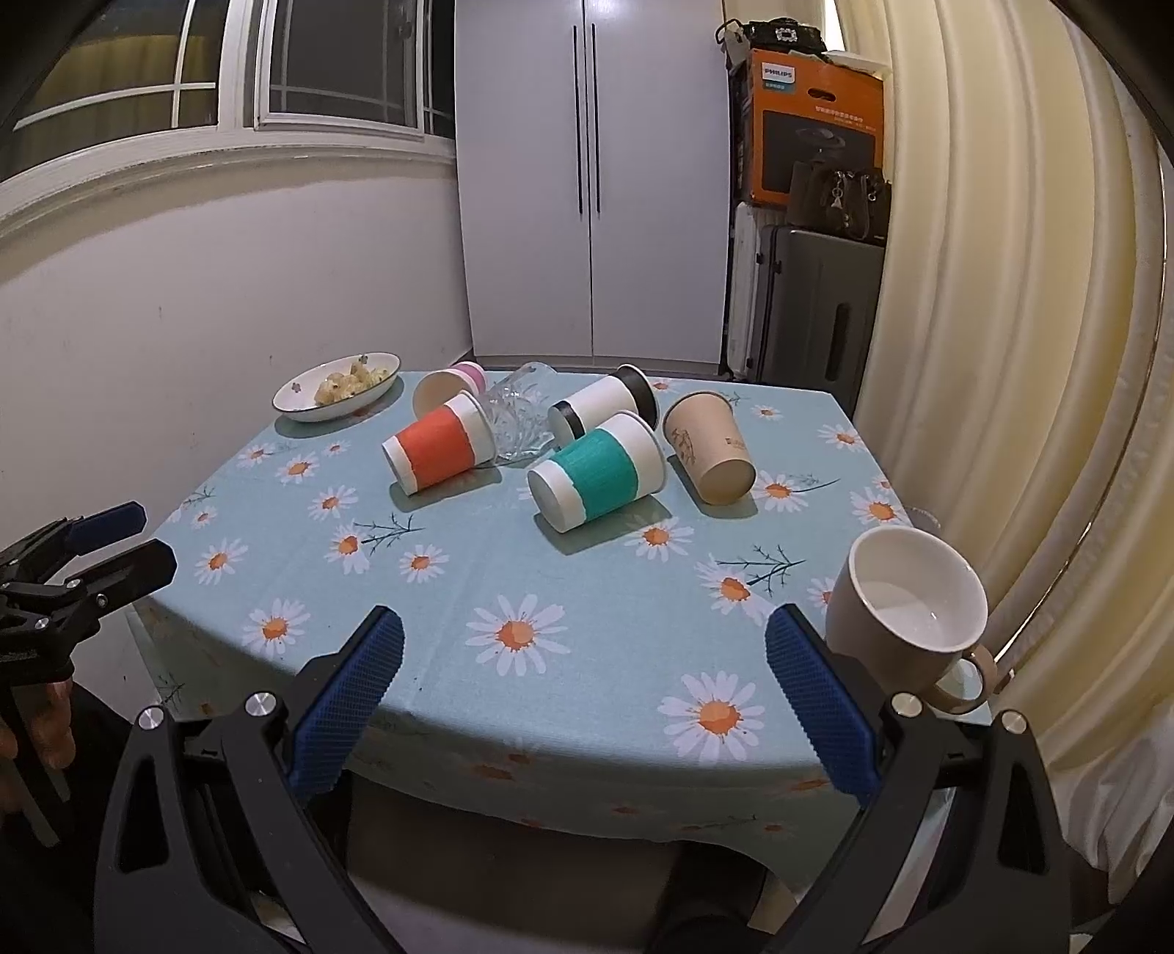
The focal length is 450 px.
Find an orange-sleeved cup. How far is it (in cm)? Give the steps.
Position in the image: (439, 447)
Edge pixels: (425, 414), (456, 476)
Span in the image = √((456 − 425)² + (476 − 414)²) = 69 px
Real span ≈ 6.2 cm
Distance = focal length × real span ÷ span in the image = 450 × 6.2 ÷ 69 = 40.4 cm
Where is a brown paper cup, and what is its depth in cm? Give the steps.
Position in the image: (710, 447)
Edge pixels: (678, 461), (741, 437)
Span in the image = √((741 − 678)² + (461 − 437)²) = 67 px
Real span ≈ 5.8 cm
Distance = focal length × real span ÷ span in the image = 450 × 5.8 ÷ 67 = 39.0 cm
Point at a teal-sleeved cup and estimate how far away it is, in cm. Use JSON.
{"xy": [597, 476], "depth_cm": 32.8}
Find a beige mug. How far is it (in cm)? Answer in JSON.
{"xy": [910, 613], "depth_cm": 23.8}
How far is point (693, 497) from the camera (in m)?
0.384
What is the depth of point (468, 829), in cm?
47.6
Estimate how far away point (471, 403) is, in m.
0.389
